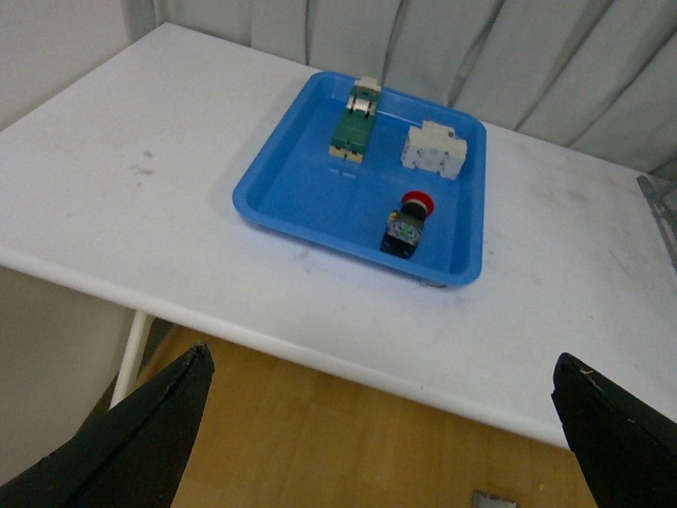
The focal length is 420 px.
Input: Given pixel (x=189, y=396) and the blue tray at pixel (x=308, y=195), return the one farther from the camera.
Output: The blue tray at pixel (x=308, y=195)
Input: How far into the scene is the button at pixel (x=407, y=222), counting from the camera, in centimetres?
Output: 44 centimetres
Input: From where this photo was taken, how far away is pixel (x=380, y=443), in centimetres?
Output: 94 centimetres
